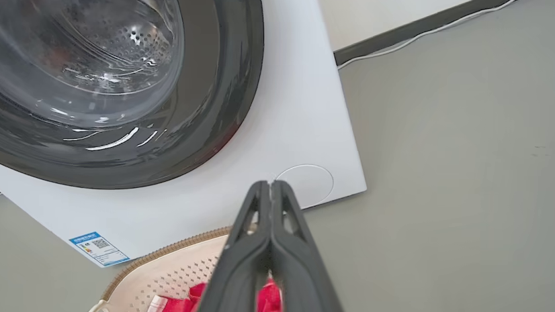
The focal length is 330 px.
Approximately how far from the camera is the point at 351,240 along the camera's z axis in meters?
0.57

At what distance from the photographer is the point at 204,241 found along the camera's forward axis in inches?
20.58

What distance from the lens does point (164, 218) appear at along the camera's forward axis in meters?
0.64

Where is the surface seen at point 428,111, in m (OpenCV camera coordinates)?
(0.328, -0.099, 0.729)

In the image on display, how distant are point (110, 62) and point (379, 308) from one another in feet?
1.76

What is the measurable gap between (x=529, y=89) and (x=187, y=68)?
0.66 metres

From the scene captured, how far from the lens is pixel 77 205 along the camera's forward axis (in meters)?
0.60

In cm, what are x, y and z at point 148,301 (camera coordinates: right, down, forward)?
(-22.6, 25.4, 55.8)

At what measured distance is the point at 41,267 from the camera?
85.1 cm

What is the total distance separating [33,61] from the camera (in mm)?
474

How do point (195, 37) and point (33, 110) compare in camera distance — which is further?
point (33, 110)

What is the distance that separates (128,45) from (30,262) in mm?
789

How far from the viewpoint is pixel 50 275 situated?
2.670 feet

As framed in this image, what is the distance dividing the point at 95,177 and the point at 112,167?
0.04 m

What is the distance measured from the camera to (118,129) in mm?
494

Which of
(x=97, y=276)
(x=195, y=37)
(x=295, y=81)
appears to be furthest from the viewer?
(x=97, y=276)

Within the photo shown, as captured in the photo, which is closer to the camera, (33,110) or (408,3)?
(33,110)

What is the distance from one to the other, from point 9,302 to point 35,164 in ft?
1.83

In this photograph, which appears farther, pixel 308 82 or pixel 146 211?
pixel 146 211

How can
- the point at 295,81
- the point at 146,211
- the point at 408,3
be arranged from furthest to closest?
the point at 408,3 → the point at 146,211 → the point at 295,81

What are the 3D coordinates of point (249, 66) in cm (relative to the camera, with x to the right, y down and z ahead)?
(-3.7, -11.5, 42.4)

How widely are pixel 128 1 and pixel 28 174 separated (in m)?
0.33

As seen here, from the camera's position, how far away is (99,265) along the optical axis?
0.72m
